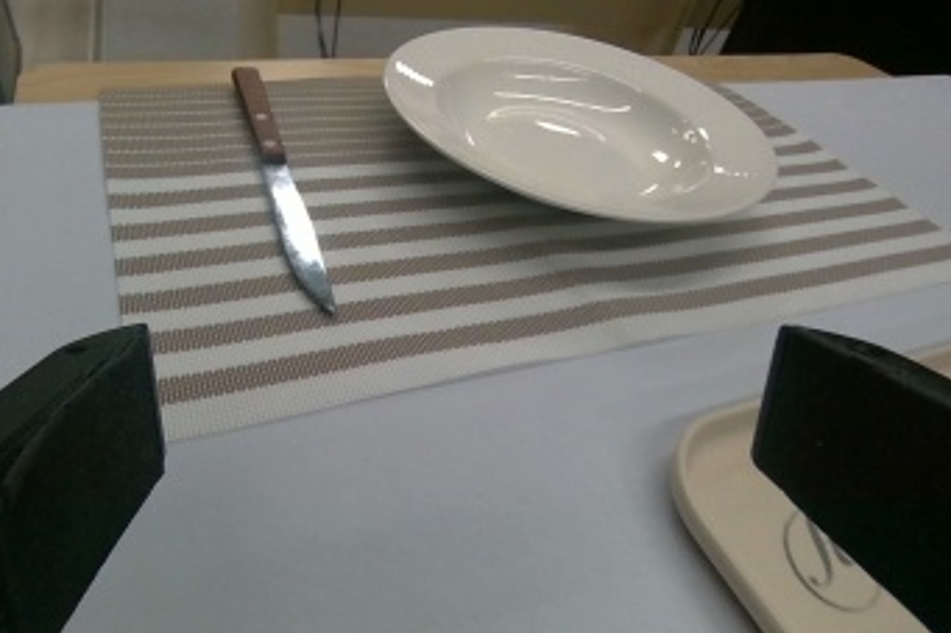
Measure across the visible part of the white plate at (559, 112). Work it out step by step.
Real size ≈ 20.7 cm
Edge pixels: (387, 60), (768, 187)
Apparent size = √((768 - 387)² + (187 - 60)²) = 402 px
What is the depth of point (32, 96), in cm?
35.1
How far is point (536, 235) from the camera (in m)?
0.295
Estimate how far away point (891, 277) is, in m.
0.317
